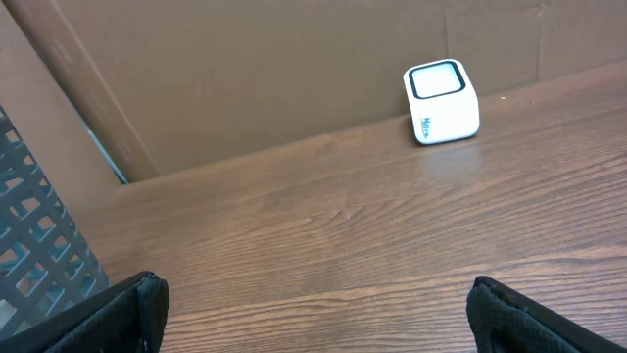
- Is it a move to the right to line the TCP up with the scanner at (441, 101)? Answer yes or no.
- yes
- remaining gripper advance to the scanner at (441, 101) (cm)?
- 37.6 centimeters more.
